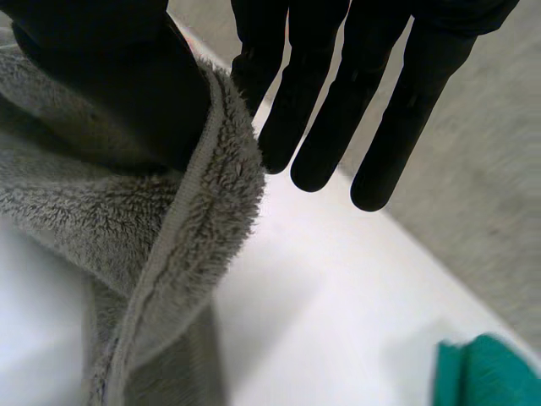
point-to-point distance the surface at column 275, row 308–the green cloth located at column 490, row 372: 21.8 centimetres
the surface at column 57, row 299 / the surface at column 217, row 39 distance: 75.4 centimetres
nearer item, the green cloth located at column 490, row 372 vs the surface at column 69, row 345: the surface at column 69, row 345
the surface at column 330, row 287 camera depth: 35.5 centimetres
Euclidean distance the surface at column 54, row 386 to the surface at column 330, row 287: 25.8 centimetres
depth to the surface at column 499, row 185: 55.3 centimetres
